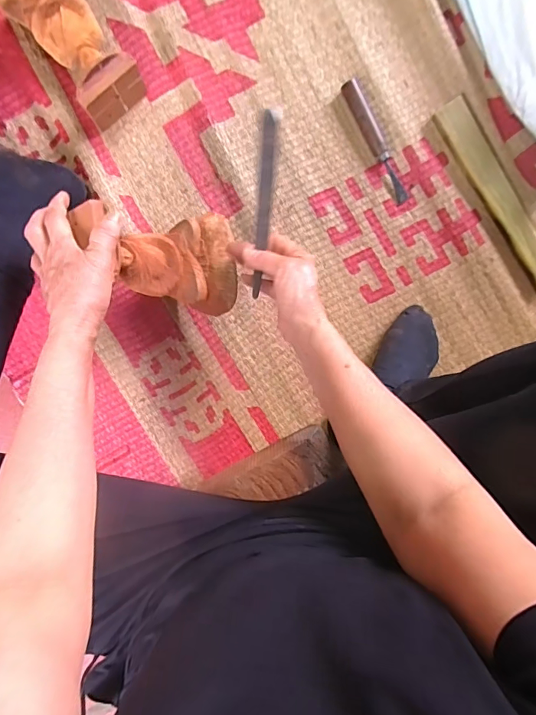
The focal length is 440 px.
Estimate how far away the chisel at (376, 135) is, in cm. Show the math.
Edges: (346, 82), (406, 201)
True span ≈ 17.5 cm
Span in the image = √((406 − 346)² + (201 − 82)²) = 133 px
Distance from the camera = focal length × true span ÷ span in the image = 440 × 17.5 ÷ 133 = 57.9 cm
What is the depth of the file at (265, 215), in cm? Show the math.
Edges: (268, 109), (258, 297)
True span ≈ 20.3 cm
Span in the image = √((268 − 258)² + (297 − 109)²) = 188 px
Distance from the camera = focal length × true span ÷ span in the image = 440 × 20.3 ÷ 188 = 47.5 cm
